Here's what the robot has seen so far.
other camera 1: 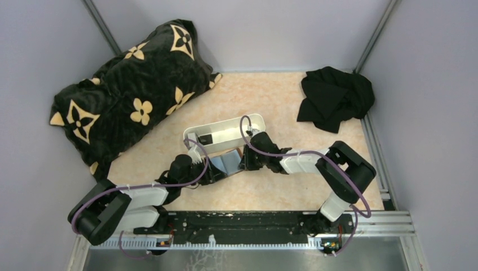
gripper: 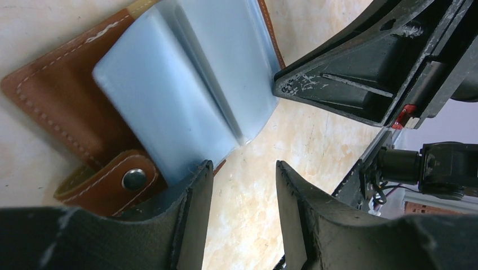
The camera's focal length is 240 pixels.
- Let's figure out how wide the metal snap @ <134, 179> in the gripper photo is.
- 10 mm
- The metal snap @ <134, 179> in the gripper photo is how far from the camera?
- 110 mm
